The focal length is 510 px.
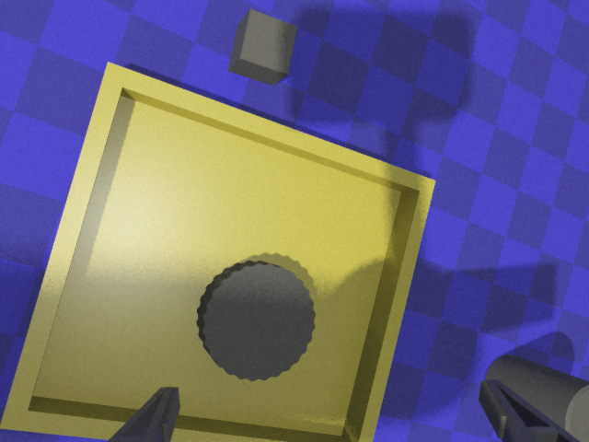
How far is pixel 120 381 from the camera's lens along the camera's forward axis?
0.203m

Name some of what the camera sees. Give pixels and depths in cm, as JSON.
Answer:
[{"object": "cap", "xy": [256, 319], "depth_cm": 20.8}, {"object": "block", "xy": [262, 48], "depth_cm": 20.3}, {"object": "tray", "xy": [182, 232], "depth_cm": 21.1}, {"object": "cylinder", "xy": [547, 391], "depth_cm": 23.8}]

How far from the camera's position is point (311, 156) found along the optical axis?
0.220 m

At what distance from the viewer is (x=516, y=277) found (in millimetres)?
280

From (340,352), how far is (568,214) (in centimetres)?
16.0

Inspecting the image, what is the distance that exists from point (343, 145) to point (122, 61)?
0.336ft

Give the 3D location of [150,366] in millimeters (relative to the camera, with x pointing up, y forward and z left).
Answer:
(-59, 207, 58)

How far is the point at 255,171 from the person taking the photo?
0.727 feet

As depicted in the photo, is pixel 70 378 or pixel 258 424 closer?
pixel 70 378

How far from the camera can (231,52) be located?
0.220 meters

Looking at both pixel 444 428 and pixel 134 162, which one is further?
pixel 444 428

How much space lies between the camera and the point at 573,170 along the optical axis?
294mm

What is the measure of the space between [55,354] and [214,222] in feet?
0.259

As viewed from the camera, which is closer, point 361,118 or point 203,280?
point 203,280

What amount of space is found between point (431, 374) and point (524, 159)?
4.98 inches

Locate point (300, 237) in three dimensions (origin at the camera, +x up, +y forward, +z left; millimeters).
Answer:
(-7, 230, -3)

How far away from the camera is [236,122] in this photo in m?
0.202

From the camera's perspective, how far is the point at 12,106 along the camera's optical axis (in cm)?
19.0
